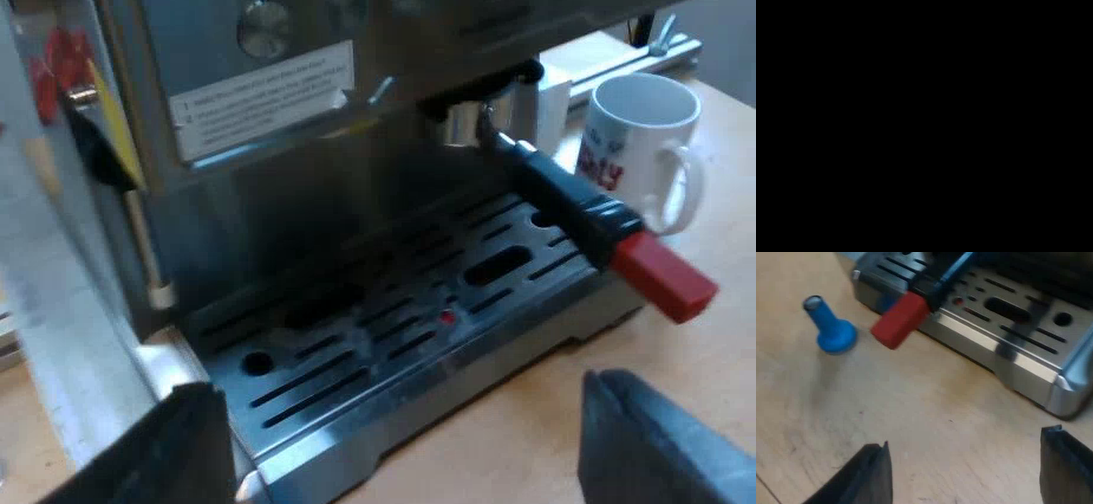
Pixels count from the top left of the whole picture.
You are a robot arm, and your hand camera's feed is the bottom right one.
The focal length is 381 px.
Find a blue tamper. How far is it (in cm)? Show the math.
Pixel: (830, 329)
Edges: (802, 307), (850, 348)
Apparent span = √((850 − 802)² + (348 − 307)²) = 63 px
Actual span ≈ 7.4 cm
Distance = focal length × actual span ÷ apparent span = 381 × 7.4 ÷ 63 = 44.8 cm
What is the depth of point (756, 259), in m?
0.625
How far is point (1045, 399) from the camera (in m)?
0.372
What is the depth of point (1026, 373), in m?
0.368
